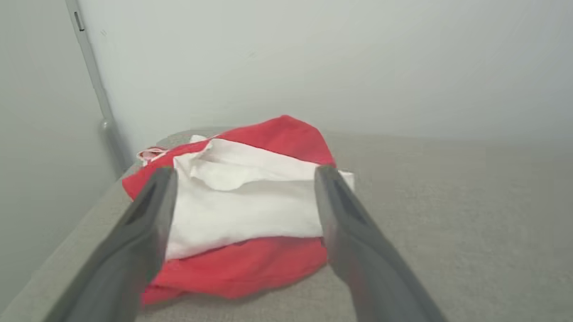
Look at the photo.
How big is the depth gap between the pale wall near (373, 13) and pixel (288, 190) in cm? Answer in JSON. Answer: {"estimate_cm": 29.1}
Next, the distance between pixel (253, 24) and the pale wall near (373, 13). (in cm) Answer in JSON. Answer: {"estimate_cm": 19.3}
Between pixel (206, 184) and pixel (97, 217), what's closest to the camera? Answer in JSON. Answer: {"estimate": "pixel (206, 184)"}
Which is nearer to us in this shot, pixel (486, 220) or pixel (250, 206)? Answer in JSON. Answer: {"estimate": "pixel (250, 206)"}
what is distance of pixel (253, 24) to the camera
(in cm) Answer in JSON. Answer: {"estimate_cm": 57.9}
